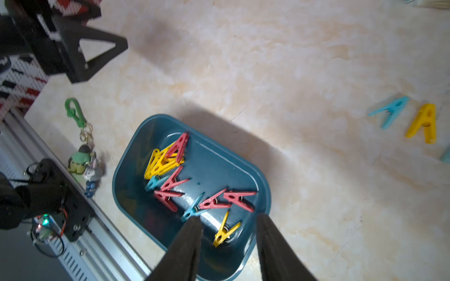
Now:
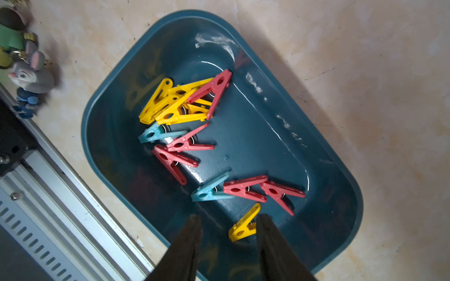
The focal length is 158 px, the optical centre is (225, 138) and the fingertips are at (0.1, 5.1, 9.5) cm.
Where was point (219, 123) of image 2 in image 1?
[189, 164]
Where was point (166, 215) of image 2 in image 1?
[167, 236]
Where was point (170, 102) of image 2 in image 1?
[157, 161]
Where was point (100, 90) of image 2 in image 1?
[119, 165]
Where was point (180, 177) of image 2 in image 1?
[172, 207]
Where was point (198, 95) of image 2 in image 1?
[170, 151]
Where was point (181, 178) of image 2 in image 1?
[173, 207]
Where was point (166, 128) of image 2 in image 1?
[159, 177]
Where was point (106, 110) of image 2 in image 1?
[124, 175]
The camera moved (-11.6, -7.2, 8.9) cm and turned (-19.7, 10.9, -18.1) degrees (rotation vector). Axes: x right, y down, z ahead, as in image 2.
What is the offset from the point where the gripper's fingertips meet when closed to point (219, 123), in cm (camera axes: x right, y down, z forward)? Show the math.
Same point in image 1: (189, 164)
Lens distortion: small
Corrected for the turn = (189, 164) rotated by (19.7, -10.9, 18.1) degrees = (157, 91)
Disparity in x = 157 - 219 = -62 px
Pixels from centre = 157 - 225 = -68 px
Depth = (focal length * move right - pixels from centre * move ahead) / disparity = (158 * (-11.6) - (-68) * 8.9) / (-62) = (-1832.8 - (-605.2)) / (-62) = -1227.6 / (-62) = 19.8 cm
Right of the camera = (x - centre x) * depth / focal length = (219 - 225) * 19.8 / 158 = -0.8 cm
Down from the camera = (y - centre y) * depth / focal length = (123 - 138) * 19.8 / 158 = -1.9 cm
From the fingertips = (right, down, depth) - fingertips = (-0.8, -1.9, 19.8) - (0.1, 5.1, 9.5) = (-0.9, -7.0, 10.3) cm
Between the fingers? no
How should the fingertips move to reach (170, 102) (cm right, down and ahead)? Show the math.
Same point in image 1: (157, 161)
Lens distortion: small
Corrected for the turn = (157, 161) rotated by (19.7, -10.9, 18.1) degrees = (119, 75)
Disparity in x = 119 - 170 = -51 px
Pixels from centre = 119 - 225 = -106 px
Depth = (focal length * move right - pixels from centre * move ahead) / disparity = (158 * (-11.6) - (-106) * 8.9) / (-51) = (-1832.8 - (-943.4)) / (-51) = -889.4 / (-51) = 17.4 cm
Right of the camera ~ -6.1 cm
Down from the camera ~ -3.7 cm
From the fingertips = (right, down, depth) - fingertips = (-6.1, -3.7, 17.4) - (0.1, 5.1, 9.5) = (-6.2, -8.8, 7.9) cm
Between the fingers? no
